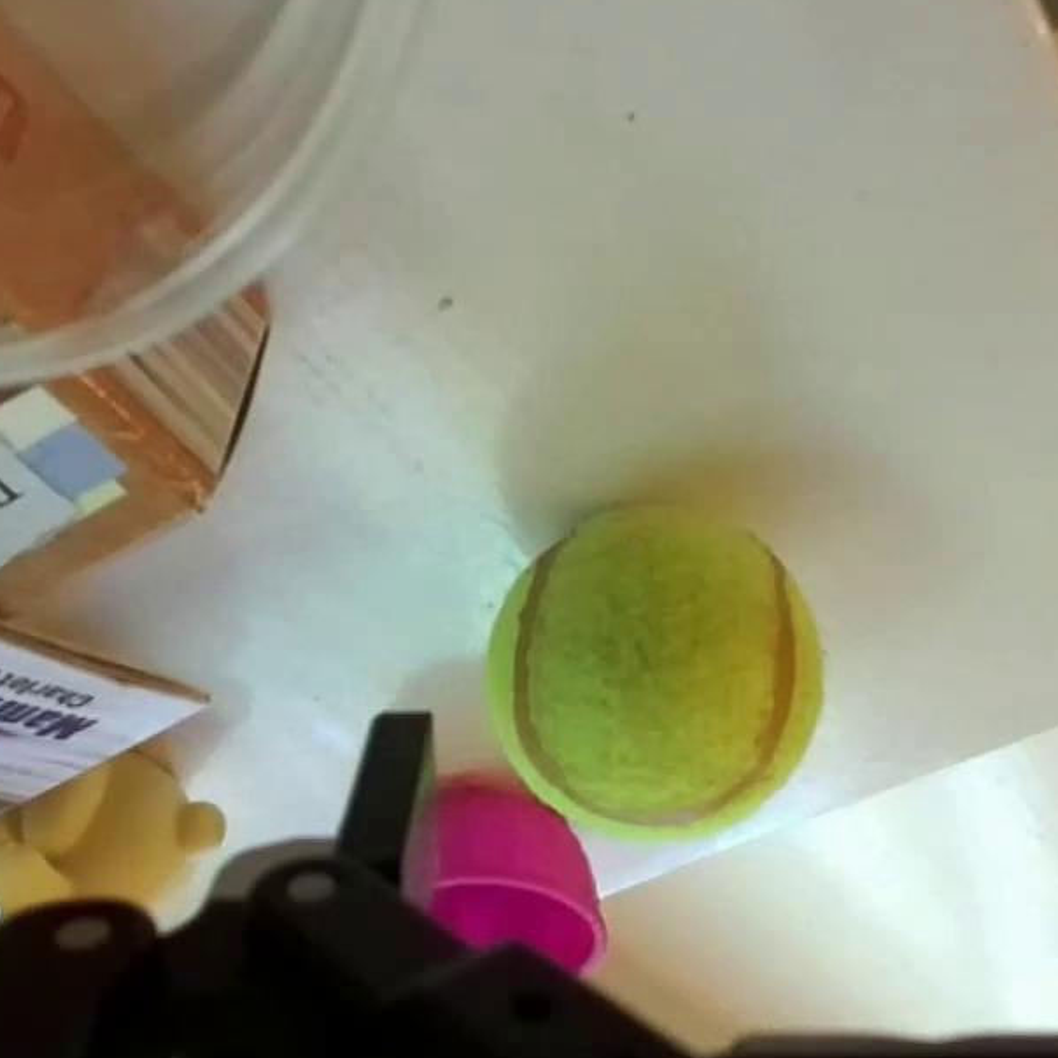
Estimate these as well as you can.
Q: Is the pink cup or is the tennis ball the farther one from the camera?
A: The pink cup.
